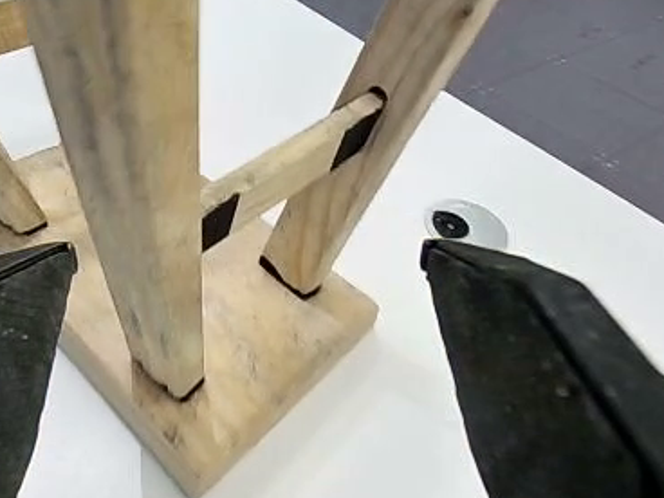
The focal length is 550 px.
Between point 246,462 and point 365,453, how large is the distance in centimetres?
5.9

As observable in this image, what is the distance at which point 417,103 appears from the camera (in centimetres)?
19.4

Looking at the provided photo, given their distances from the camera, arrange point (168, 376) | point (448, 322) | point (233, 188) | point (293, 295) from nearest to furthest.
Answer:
point (448, 322) → point (233, 188) → point (168, 376) → point (293, 295)

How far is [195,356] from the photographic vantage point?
21.9 cm

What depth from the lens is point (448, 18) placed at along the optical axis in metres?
0.17

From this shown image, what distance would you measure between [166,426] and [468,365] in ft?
0.61

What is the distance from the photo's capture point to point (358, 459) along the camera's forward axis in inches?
10.82

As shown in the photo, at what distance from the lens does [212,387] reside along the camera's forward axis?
0.25m

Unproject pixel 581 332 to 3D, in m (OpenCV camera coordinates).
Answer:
(0.028, 0.009, 0.068)

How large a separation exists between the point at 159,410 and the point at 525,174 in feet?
1.15

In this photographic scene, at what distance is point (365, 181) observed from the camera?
227 millimetres

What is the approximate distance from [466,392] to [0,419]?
0.07 m

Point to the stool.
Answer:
(134, 118)

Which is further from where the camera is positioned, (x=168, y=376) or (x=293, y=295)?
(x=293, y=295)

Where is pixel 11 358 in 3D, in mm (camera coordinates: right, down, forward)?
(-46, 16, 74)

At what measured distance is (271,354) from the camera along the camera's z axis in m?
0.27

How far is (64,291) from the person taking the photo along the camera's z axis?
9.5 cm

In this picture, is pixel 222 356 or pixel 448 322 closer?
pixel 448 322
